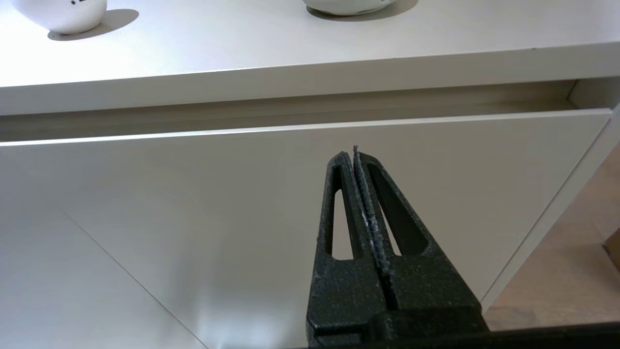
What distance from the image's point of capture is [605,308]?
94.1cm

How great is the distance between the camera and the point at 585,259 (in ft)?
3.396

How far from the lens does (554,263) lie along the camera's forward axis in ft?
3.419

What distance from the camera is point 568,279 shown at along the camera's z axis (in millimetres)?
1005

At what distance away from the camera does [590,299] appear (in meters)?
0.959
